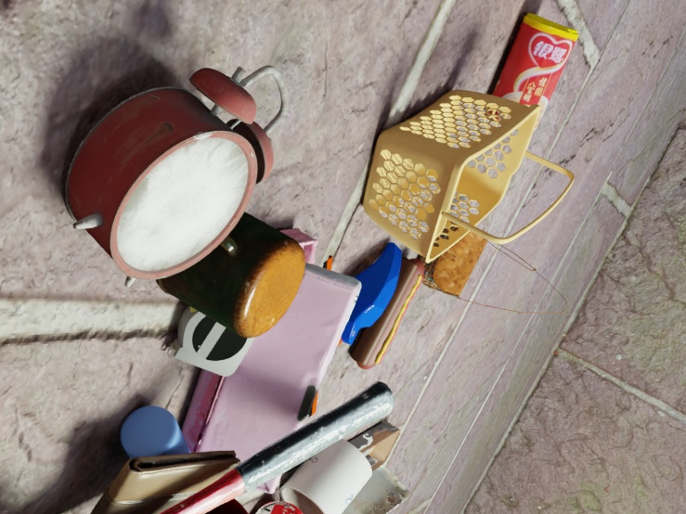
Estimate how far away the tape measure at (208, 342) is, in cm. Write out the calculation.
Edge pixels: (177, 326), (243, 359)
Actual size ≈ 6.0 cm
Size in pixels = √((243 − 177)² + (359 − 326)²) = 74 px
Focal length ≈ 850 px
Depth = focal length × actual size / size in pixels = 850 × 6.0 / 74 = 68.9 cm
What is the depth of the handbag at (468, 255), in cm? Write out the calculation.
Edge pixels: (427, 262), (563, 312)
Actual size ≈ 18.6 cm
Size in pixels = √((563 − 427)² + (312 − 262)²) = 145 px
Depth = focal length × actual size / size in pixels = 850 × 18.6 / 145 = 109.0 cm
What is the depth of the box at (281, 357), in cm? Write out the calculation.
Edge pixels: (316, 242), (197, 453)
Actual size ≈ 21.9 cm
Size in pixels = √((316 − 197)² + (453 − 242)²) = 242 px
Depth = focal length × actual size / size in pixels = 850 × 21.9 / 242 = 76.9 cm
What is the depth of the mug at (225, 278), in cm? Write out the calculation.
Edge pixels: (159, 279), (258, 336)
Actual size ≈ 8.3 cm
Size in pixels = √((258 − 159)² + (336 − 279)²) = 114 px
Depth = focal length × actual size / size in pixels = 850 × 8.3 / 114 = 61.9 cm
